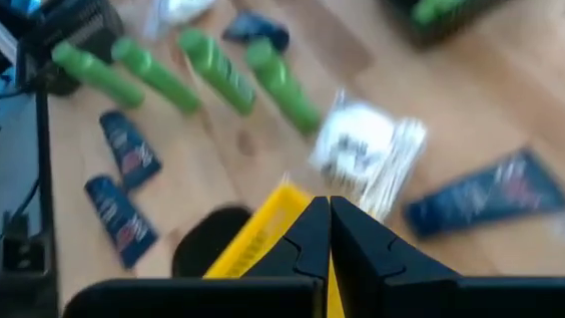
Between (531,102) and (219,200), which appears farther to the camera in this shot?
(219,200)

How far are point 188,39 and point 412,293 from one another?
10.54 inches

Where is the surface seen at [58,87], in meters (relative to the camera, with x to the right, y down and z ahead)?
(-0.314, -0.100, 0.470)

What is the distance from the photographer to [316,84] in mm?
318

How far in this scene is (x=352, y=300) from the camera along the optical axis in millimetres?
76

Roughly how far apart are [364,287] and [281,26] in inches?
12.39

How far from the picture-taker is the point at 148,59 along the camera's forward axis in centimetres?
31.4

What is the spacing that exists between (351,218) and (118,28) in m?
0.505

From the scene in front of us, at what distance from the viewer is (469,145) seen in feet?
0.785

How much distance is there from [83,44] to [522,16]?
1.643 feet

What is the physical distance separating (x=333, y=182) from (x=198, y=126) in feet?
0.575

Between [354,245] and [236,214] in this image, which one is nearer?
[354,245]

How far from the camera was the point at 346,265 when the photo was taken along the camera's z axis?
0.079 m

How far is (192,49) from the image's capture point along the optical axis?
26.5cm

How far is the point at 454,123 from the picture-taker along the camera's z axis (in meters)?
0.250

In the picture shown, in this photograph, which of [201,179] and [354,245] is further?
[201,179]

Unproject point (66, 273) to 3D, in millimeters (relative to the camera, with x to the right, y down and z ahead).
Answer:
(-227, 120, 356)

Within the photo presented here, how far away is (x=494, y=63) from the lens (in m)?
0.253

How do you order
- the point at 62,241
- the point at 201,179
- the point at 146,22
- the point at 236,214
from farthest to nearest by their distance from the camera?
1. the point at 146,22
2. the point at 62,241
3. the point at 201,179
4. the point at 236,214

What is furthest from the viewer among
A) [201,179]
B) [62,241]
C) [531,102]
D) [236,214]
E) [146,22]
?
[146,22]

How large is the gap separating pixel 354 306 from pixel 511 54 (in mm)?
273

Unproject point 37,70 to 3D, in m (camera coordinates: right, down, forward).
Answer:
(-0.351, -0.127, 0.481)

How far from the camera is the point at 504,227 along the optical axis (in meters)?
0.212
